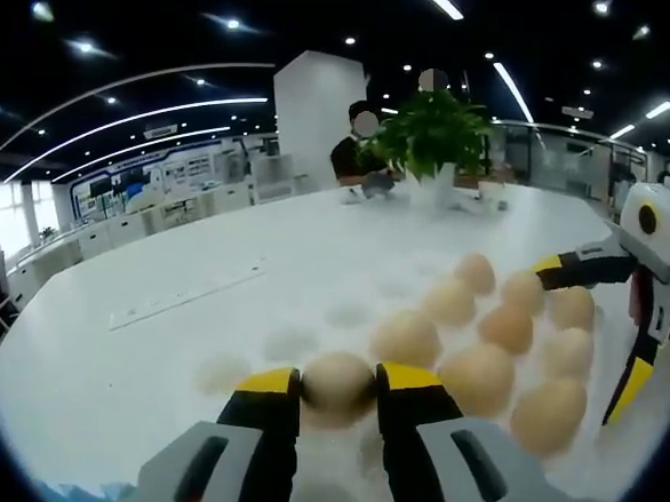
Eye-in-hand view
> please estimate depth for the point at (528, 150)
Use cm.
About 374.5 cm.
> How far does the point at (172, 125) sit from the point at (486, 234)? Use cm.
About 551.0 cm.
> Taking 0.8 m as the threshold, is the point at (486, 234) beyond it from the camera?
No.
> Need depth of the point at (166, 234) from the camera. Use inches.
About 25.4 in.
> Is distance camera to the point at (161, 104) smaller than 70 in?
No.
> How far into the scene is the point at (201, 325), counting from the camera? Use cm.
About 22.1 cm.
